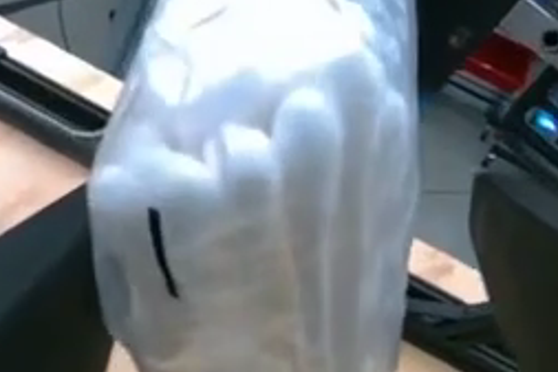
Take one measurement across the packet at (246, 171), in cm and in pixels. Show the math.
Actual size ≈ 3.5 cm
Endpoints: (91, 171), (417, 171)
Size in pixels = 417 − 91 = 326 px
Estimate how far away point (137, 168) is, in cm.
7.1
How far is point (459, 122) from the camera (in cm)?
419.1
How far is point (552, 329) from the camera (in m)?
0.084
